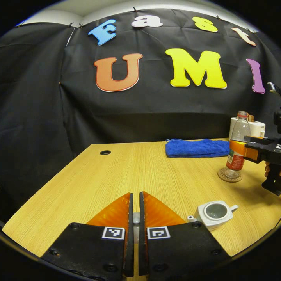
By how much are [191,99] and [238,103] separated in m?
0.328

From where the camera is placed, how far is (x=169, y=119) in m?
0.682

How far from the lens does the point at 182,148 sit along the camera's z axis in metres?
0.532

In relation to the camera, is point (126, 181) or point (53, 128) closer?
point (126, 181)

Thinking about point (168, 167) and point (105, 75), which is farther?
point (105, 75)

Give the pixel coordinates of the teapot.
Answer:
(215, 212)

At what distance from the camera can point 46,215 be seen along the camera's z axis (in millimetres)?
177

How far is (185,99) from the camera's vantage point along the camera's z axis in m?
0.636

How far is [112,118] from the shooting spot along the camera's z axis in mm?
715

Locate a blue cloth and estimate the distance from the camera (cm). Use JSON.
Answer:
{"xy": [197, 148], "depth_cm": 51.7}

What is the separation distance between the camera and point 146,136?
2.421ft

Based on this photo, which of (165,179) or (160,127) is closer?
(165,179)

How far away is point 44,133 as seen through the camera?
579mm

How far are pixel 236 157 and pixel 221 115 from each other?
47.4 centimetres

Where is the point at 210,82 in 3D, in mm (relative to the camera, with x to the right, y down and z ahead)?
(409, -385, 573)

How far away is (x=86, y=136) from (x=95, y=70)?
0.506m

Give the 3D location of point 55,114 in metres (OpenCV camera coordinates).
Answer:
(-0.541, -0.191, 0.645)

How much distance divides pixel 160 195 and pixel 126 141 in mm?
509

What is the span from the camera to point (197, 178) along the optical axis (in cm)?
34.4
